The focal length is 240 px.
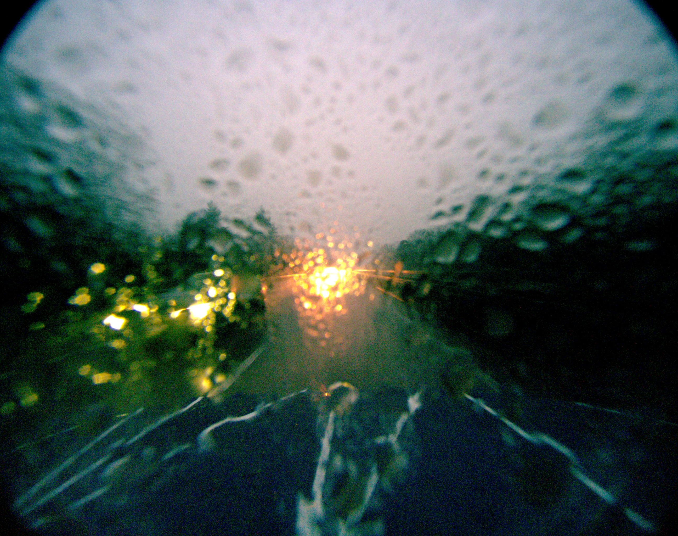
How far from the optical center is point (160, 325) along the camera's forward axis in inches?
198

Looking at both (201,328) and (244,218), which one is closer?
(201,328)

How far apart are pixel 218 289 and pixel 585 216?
42.4 meters

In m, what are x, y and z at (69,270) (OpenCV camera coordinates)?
(-18.24, -0.01, 16.02)

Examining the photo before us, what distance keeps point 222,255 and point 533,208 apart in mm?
48030

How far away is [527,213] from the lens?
41.6 meters

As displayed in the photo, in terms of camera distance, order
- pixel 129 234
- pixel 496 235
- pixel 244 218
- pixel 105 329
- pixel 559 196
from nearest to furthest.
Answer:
pixel 105 329 < pixel 559 196 < pixel 129 234 < pixel 496 235 < pixel 244 218

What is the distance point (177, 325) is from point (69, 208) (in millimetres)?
37459

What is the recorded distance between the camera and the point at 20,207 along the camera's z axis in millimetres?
20826

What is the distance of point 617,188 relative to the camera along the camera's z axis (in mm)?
29183

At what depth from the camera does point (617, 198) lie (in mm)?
29220

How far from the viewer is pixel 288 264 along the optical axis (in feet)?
217

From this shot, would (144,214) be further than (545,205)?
No

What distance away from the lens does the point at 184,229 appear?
25.6 m

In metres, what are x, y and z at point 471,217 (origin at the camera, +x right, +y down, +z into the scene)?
(26.47, -10.77, 48.11)

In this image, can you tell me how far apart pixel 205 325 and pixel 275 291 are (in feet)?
48.2

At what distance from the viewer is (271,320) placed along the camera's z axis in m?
7.97

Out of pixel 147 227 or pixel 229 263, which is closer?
pixel 229 263

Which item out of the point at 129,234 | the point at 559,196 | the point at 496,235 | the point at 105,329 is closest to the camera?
the point at 105,329

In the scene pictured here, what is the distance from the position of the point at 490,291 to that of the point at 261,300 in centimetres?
731

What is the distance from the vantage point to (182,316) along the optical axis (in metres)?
5.06

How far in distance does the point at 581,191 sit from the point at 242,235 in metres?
65.0

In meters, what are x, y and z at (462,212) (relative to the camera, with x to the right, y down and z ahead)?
(32.05, -15.13, 62.50)
